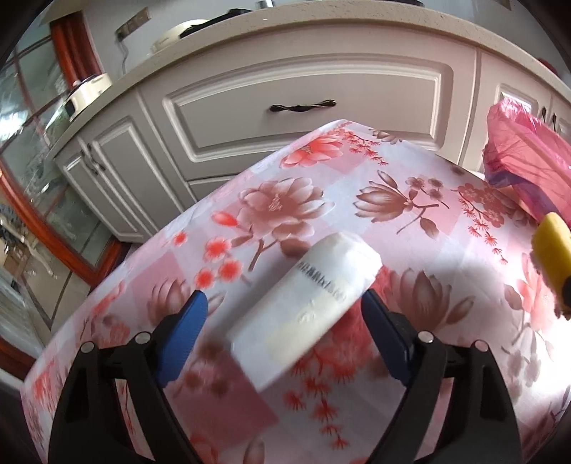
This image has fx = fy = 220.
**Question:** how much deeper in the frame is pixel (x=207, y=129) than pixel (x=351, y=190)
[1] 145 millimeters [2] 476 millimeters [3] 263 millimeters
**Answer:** [3] 263 millimeters

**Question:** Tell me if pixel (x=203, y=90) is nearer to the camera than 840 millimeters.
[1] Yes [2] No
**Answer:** [1] Yes

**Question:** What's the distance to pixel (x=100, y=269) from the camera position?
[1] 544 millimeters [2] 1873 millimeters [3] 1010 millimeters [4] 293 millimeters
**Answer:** [3] 1010 millimeters

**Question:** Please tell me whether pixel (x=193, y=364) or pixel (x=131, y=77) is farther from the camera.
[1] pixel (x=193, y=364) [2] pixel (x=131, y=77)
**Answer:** [2] pixel (x=131, y=77)

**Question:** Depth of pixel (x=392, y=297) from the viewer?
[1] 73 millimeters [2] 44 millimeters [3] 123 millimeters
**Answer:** [3] 123 millimeters

